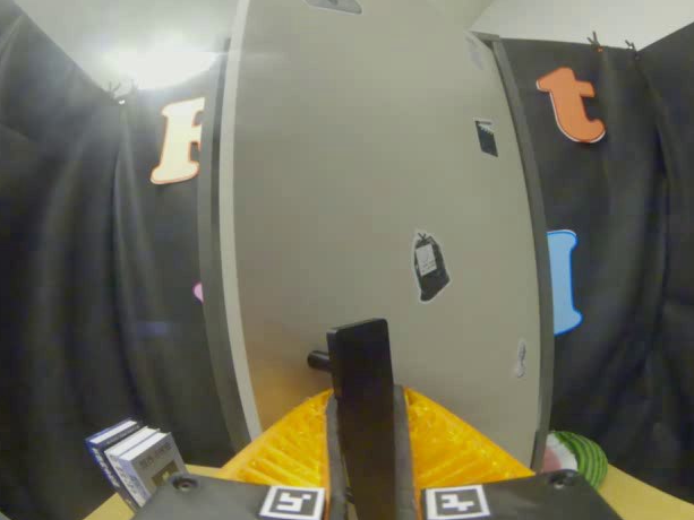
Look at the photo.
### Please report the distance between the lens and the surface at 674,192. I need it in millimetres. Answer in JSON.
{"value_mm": 697}

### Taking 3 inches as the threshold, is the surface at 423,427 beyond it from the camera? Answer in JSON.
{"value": true}

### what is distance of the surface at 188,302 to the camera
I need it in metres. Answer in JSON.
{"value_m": 0.866}

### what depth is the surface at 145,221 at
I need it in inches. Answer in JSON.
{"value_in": 35.0}

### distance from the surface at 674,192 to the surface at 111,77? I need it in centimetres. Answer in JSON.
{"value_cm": 172.5}

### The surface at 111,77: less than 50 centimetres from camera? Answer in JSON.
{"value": false}

